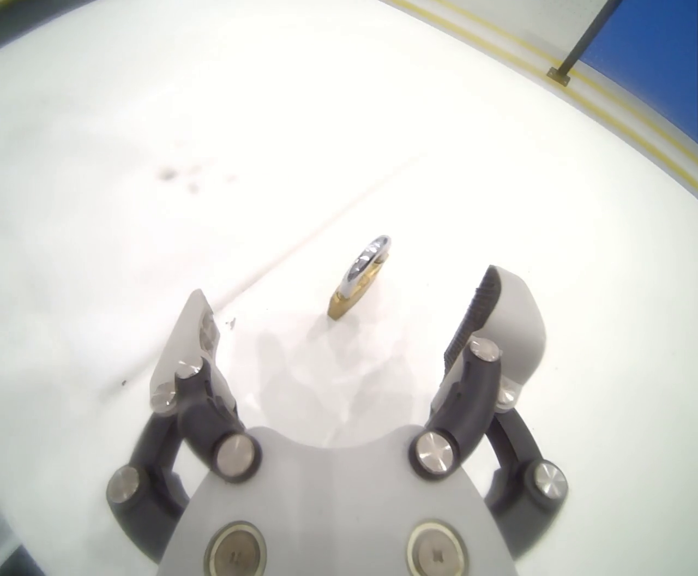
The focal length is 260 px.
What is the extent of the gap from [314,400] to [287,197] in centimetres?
14.4

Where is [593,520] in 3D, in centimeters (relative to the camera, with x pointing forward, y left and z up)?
(14.1, -15.6, -15.0)

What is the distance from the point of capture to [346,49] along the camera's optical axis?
0.287 metres

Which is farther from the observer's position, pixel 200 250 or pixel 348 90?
pixel 348 90

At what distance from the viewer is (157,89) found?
0.236 m

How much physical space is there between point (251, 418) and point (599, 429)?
0.744 ft

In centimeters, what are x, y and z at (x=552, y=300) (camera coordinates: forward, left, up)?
(19.4, -16.1, -1.6)

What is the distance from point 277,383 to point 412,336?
0.294 ft

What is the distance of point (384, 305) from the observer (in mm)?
179

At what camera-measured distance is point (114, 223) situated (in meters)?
0.178

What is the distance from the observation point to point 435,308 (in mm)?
182

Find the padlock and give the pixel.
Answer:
(357, 286)

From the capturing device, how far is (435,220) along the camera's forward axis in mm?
209

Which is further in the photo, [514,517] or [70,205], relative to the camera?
[70,205]

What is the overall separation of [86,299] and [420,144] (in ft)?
0.925

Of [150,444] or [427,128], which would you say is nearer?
[150,444]

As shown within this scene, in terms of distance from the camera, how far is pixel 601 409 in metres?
0.167

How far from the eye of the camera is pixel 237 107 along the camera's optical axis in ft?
0.769
